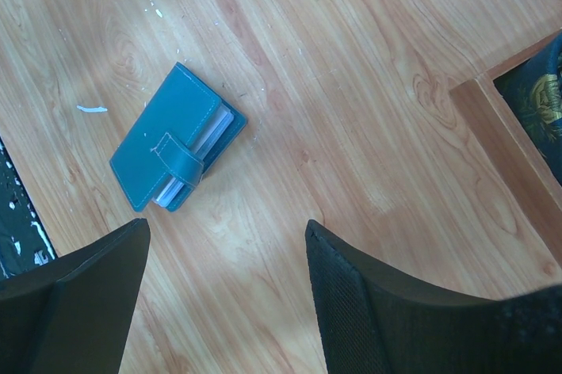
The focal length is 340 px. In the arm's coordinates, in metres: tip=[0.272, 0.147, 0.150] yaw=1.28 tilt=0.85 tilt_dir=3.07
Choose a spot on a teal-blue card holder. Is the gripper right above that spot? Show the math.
Teal-blue card holder: at (154, 158)
Spot straight below the gripper: (269, 199)
Offset right in the image ≈ -0.080 m
Offset up in the image ≈ 0.033 m
Image right, in the arm's axes = (cos(yaw), sin(yaw)) = (cos(1.28), sin(1.28)) = (0.287, 0.958)
Image up, in the arm's axes = (-sin(yaw), cos(yaw)) = (-0.958, 0.287)
Move = offset right × image right + offset up × image up = -0.080 × (0.287, 0.958) + 0.033 × (-0.958, 0.287) = (-0.055, -0.067) m
Target = tip + move = (0.272, 0.147) + (-0.055, -0.067) = (0.217, 0.080) m
Distance to move = √((-0.055)² + (-0.067)²) = 0.087 m
Lined up (within 0.02 m)? 0.087 ≥ 0.02, so no
